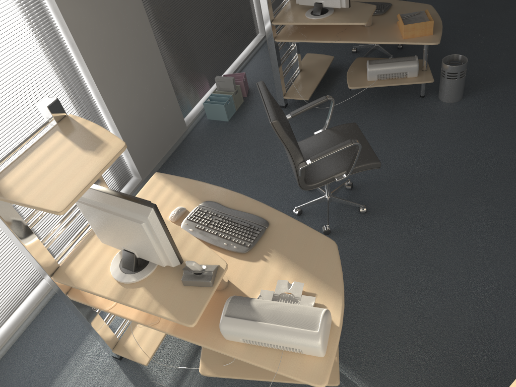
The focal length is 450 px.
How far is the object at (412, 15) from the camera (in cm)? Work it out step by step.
Endpoints: (401, 18), (420, 12)
Physical size ≈ 16.0 cm
Size in the image = √((420 − 401)² + (18 − 12)²) = 20 px
Depth = focal length × physical size ÷ size in the image = 450 × 16.0 ÷ 20 = 360.0 cm
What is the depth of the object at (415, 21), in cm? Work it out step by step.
Endpoints: (397, 23), (433, 23)
Physical size ≈ 28.9 cm
Size in the image = 433 − 397 = 36 px
Depth = focal length × physical size ÷ size in the image = 450 × 28.9 ÷ 36 = 361.2 cm
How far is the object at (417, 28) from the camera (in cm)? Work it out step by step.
Endpoints: (397, 25), (433, 25)
Physical size ≈ 29.0 cm
Size in the image = 433 − 397 = 36 px
Depth = focal length × physical size ÷ size in the image = 450 × 29.0 ÷ 36 = 362.5 cm
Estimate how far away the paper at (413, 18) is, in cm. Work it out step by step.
Endpoints: (402, 19), (427, 16)
Physical size ≈ 20.7 cm
Size in the image = √((427 − 402)² + (19 − 16)²) = 25 px
Depth = focal length × physical size ÷ size in the image = 450 × 20.7 ÷ 25 = 372.6 cm
